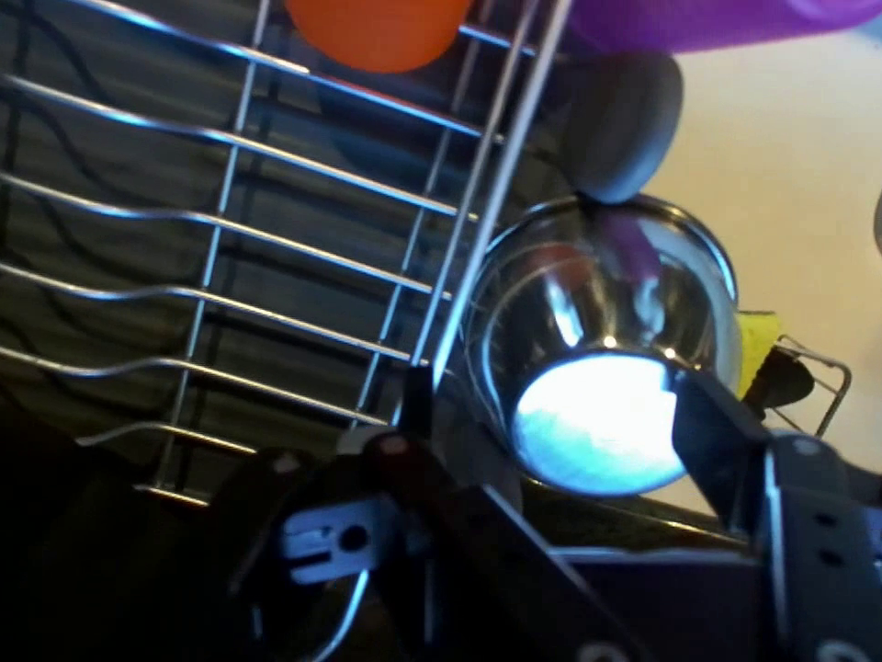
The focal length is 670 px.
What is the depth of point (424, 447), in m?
0.12
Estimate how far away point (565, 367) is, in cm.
17.4
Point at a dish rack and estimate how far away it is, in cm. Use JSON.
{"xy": [156, 254], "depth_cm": 28.1}
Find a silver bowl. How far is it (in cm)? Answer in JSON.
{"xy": [605, 295], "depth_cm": 18.0}
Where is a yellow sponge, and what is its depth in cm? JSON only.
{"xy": [761, 329], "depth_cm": 37.7}
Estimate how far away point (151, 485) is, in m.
0.30
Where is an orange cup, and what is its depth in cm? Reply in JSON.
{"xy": [381, 35], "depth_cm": 19.8}
